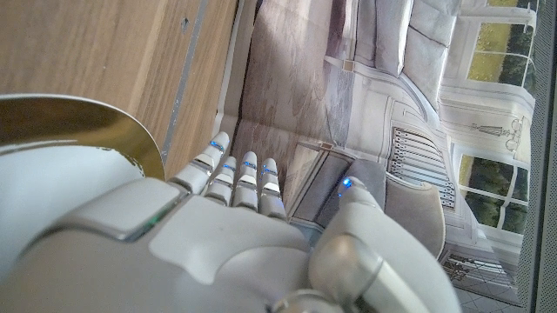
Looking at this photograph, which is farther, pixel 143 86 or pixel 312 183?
pixel 312 183

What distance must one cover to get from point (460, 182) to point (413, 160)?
0.26 m

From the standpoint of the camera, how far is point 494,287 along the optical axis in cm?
47.9

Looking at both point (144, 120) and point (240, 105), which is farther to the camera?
point (240, 105)

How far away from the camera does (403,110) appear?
1.463 feet

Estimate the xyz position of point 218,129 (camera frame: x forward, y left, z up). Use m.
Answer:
(0.455, 0.133, 0.070)

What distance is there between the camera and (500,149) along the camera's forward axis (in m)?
0.53

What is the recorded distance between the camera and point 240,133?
17.52 inches

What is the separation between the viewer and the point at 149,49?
17.6cm

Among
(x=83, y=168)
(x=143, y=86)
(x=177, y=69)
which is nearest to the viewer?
(x=83, y=168)

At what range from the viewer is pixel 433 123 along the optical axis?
0.52 metres

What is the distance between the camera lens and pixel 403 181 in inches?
17.01

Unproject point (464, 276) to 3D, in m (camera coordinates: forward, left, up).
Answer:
(0.471, -0.463, -0.260)

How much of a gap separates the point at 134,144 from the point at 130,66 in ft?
0.20

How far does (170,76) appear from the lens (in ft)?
0.72

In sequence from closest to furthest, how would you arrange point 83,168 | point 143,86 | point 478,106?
point 83,168, point 143,86, point 478,106

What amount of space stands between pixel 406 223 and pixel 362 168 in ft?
0.54

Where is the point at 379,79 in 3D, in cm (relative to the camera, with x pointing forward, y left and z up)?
(44.8, -24.4, 17.6)

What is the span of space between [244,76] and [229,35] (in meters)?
0.09

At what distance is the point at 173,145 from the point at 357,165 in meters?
0.36

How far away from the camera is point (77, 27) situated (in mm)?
110

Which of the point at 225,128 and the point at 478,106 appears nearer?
the point at 225,128

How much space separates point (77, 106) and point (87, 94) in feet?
0.08
